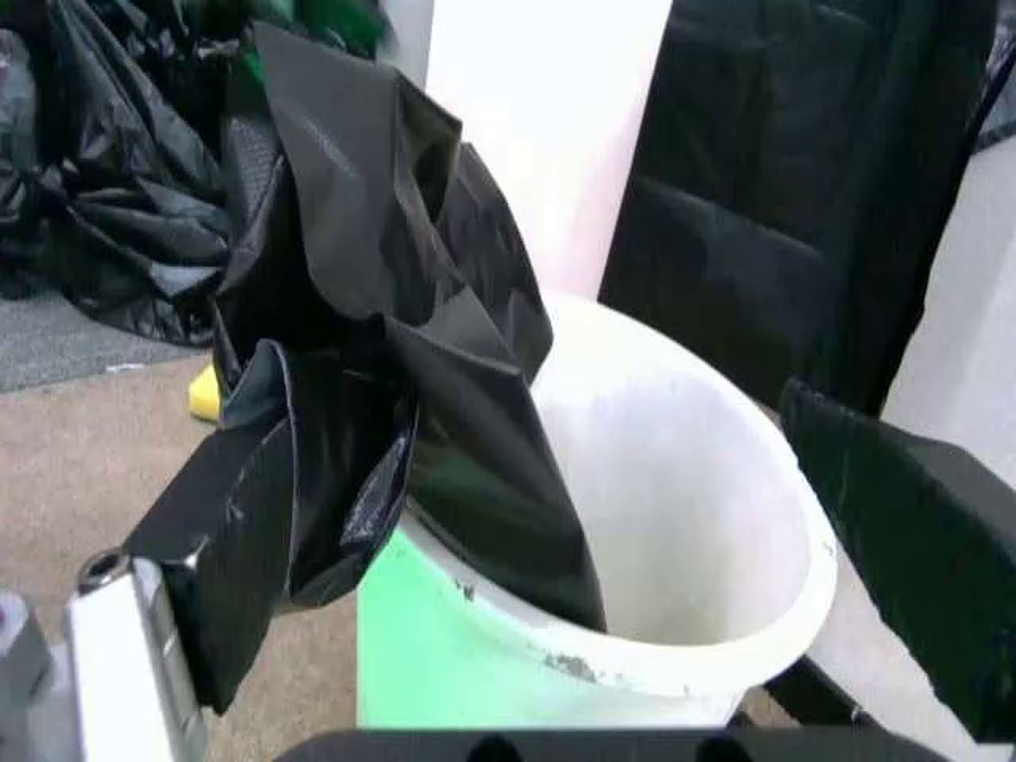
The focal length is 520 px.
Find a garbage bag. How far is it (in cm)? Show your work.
Position in the image: (810, 127)
Edges: (638, 143), (945, 218)
Span in the image = √((945 - 638)² + (218 - 143)²) = 316 px
True span ≈ 23.6 cm
Distance from the camera = focal length × true span / span in the image = 520 × 23.6 / 316 = 38.8 cm
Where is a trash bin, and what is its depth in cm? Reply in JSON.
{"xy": [704, 519], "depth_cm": 35.0}
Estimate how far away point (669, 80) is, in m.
0.45
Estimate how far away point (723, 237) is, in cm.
45.3
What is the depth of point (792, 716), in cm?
51.9
